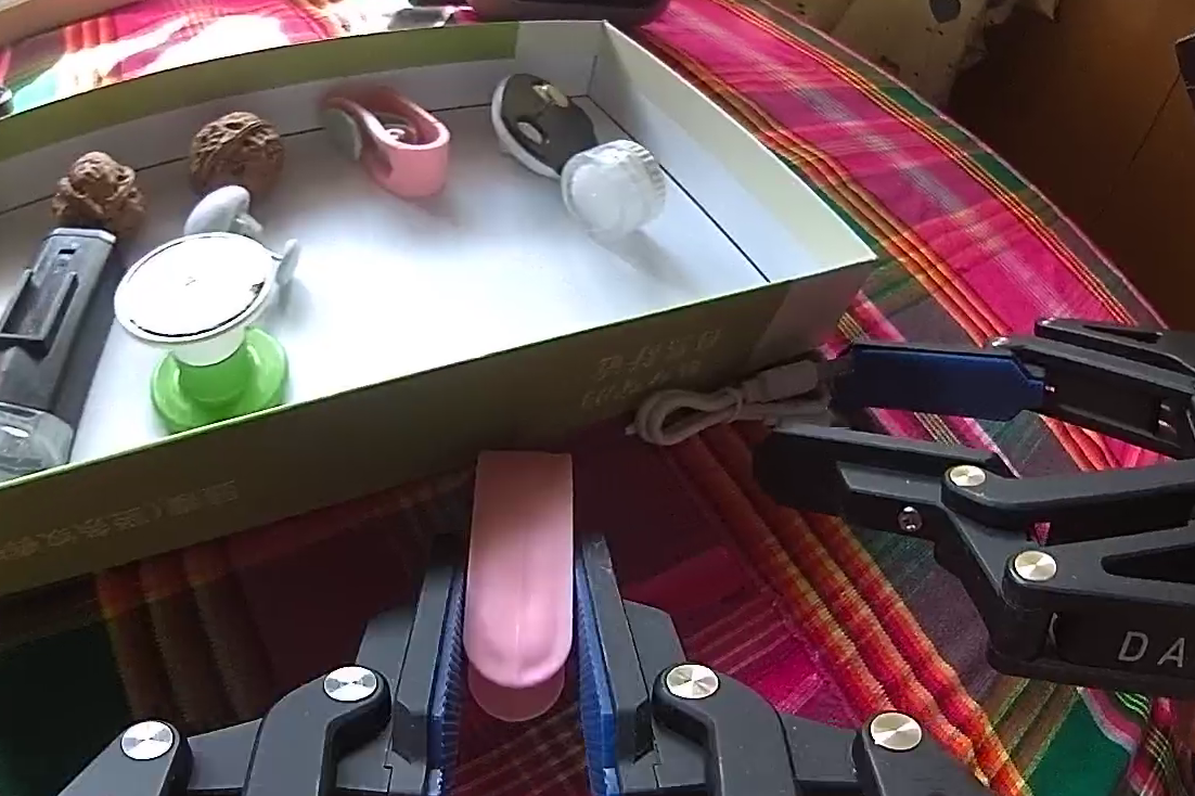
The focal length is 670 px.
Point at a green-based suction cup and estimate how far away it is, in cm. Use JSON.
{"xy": [213, 320], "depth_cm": 11.5}
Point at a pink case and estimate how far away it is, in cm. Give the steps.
Position in the image: (522, 569)
Edges: (466, 586), (572, 588)
Apparent size = √((572 − 466)² + (588 − 586)²) = 106 px
Real size ≈ 1.7 cm
Distance from the camera = focal length × real size ÷ apparent size = 670 × 1.7 ÷ 106 = 10.7 cm
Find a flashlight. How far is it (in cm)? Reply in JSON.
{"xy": [28, 352], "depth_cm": 11.6}
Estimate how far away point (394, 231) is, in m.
0.187
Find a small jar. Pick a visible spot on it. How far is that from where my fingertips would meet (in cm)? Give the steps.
Where the fingertips would meet: at (513, 558), depth ≈ 13.1 cm
Small jar: at (614, 190), depth ≈ 18.2 cm
Forward = object depth − fingertip depth = 18.2 − 13.1 = 5.1 cm
Right of the fingertips ≈ 2.8 cm
Down from the fingertips ≈ -8.9 cm
Straight-line distance = √(forward² + right² + down²) = √(5.1² + 2.8² + (-8.9)²) = 10.6 cm
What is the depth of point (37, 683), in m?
0.097
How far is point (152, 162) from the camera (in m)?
0.192
